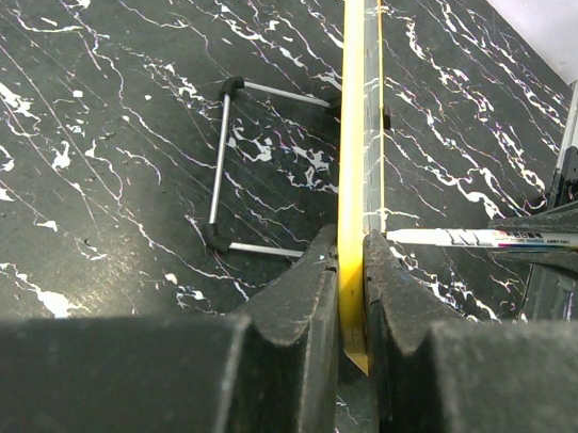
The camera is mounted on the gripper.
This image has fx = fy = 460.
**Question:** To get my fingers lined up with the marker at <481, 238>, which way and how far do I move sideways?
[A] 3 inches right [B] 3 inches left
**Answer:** A

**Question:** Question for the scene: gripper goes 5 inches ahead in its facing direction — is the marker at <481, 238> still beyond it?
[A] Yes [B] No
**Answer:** B

